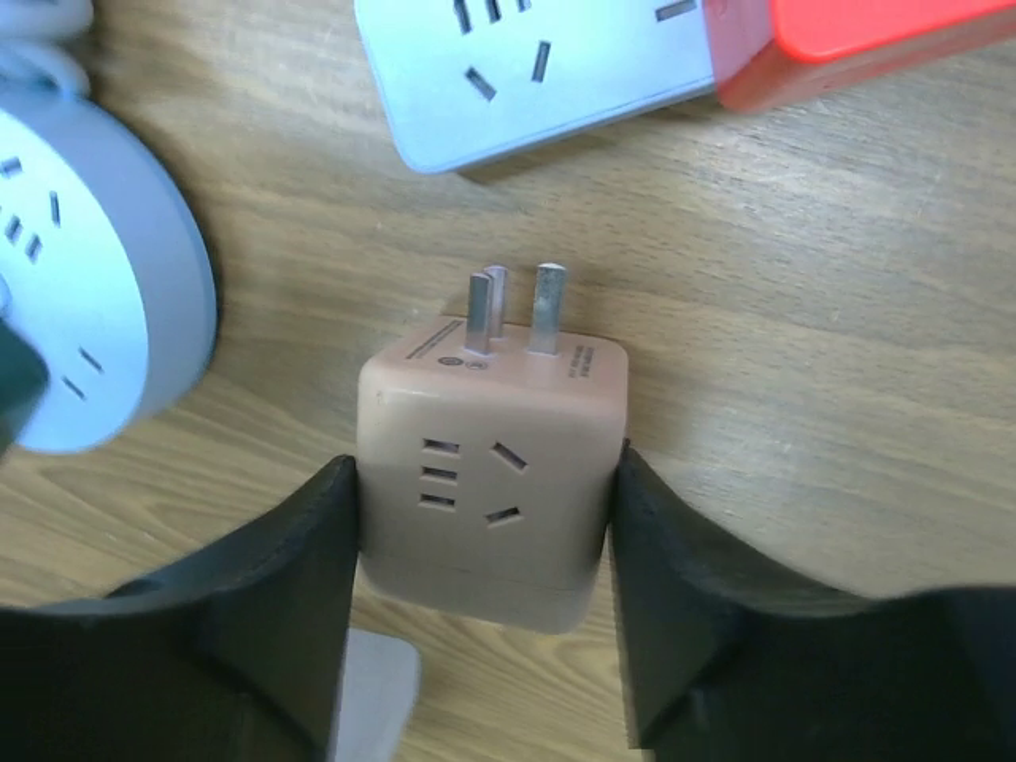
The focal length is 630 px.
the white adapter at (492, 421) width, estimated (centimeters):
5.2
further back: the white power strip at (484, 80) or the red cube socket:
white power strip
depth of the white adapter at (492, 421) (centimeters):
11.9
